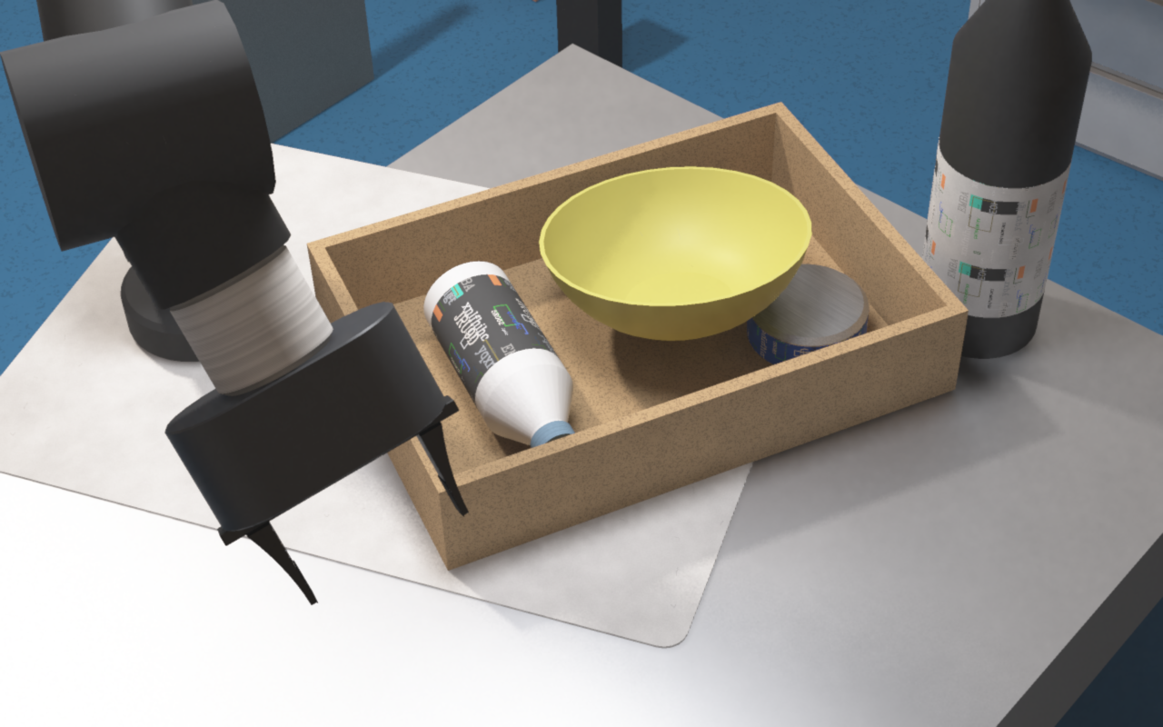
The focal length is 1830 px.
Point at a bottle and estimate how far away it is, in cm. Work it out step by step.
Pixel: (501, 353)
Edges: (462, 381), (542, 333)
Size in pixels = sqrt((542 - 462)^2 + (381 - 333)^2) = 93 px
Physical size ≈ 6.3 cm
Depth = focal length * physical size / size in pixels = 1830 * 6.3 / 93 = 124.0 cm
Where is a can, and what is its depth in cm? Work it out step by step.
Pixel: (810, 315)
Edges: (746, 329), (862, 289)
Size in pixels = sqrt((862 - 746)^2 + (329 - 289)^2) = 123 px
Physical size ≈ 8.7 cm
Depth = focal length * physical size / size in pixels = 1830 * 8.7 / 123 = 129.4 cm
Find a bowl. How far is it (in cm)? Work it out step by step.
Pixel: (676, 250)
Edges: (541, 253), (804, 253)
Size in pixels = 804 - 541 = 263 px
Physical size ≈ 18.3 cm
Depth = focal length * physical size / size in pixels = 1830 * 18.3 / 263 = 127.3 cm
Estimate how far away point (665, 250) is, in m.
1.35
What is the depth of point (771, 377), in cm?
118.5
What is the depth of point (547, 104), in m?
1.53
